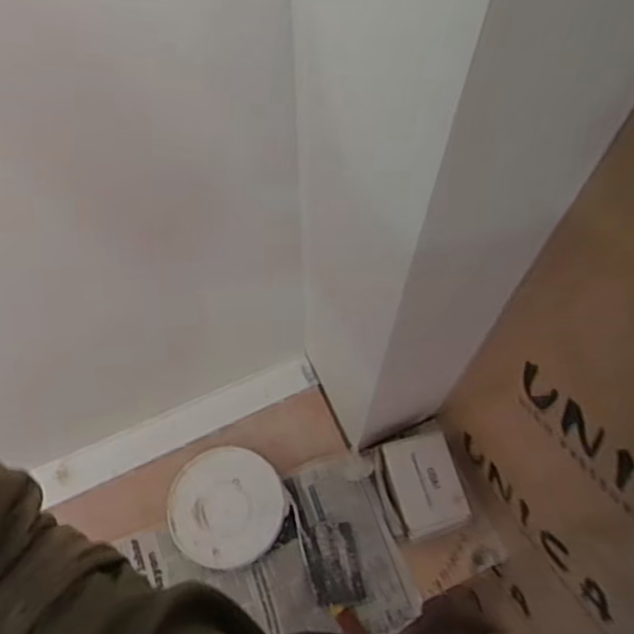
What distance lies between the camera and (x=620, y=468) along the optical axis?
579 mm

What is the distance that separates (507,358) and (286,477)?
18.15 inches

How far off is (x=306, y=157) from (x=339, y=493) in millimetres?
581

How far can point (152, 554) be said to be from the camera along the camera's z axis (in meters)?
0.971

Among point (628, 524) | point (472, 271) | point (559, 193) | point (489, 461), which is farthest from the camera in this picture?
point (489, 461)

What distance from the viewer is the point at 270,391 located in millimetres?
1087

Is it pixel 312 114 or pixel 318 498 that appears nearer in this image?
pixel 312 114

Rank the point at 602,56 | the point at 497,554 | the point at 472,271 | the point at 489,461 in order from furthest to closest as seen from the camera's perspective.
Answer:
the point at 497,554, the point at 489,461, the point at 472,271, the point at 602,56

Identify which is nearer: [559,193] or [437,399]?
[559,193]

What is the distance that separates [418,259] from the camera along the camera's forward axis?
0.823 meters

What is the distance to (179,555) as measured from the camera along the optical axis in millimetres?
953

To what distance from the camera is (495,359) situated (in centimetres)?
73.9

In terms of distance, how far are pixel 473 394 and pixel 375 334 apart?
301 mm

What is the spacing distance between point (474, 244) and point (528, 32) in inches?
8.32

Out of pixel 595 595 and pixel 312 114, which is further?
pixel 595 595

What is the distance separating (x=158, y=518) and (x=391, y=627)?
1.251 ft

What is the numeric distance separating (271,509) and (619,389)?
2.016ft

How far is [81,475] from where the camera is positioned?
1027 millimetres

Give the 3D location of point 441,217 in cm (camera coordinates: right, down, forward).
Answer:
(14.4, -11.5, 74.5)

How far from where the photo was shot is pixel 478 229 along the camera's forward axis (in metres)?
0.676

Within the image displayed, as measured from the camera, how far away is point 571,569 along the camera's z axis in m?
0.786

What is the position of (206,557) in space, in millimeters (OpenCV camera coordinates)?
(-162, 353, 949)

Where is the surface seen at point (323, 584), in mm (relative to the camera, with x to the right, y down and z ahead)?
(9, 391, 945)
